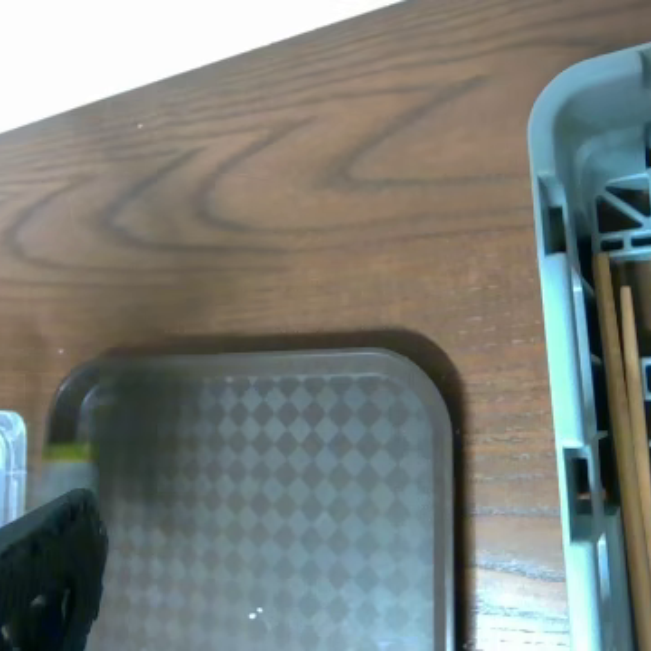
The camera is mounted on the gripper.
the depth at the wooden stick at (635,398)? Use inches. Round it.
10 inches.

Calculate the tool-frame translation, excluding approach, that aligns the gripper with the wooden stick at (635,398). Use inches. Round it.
Right 4 inches; down 3 inches.

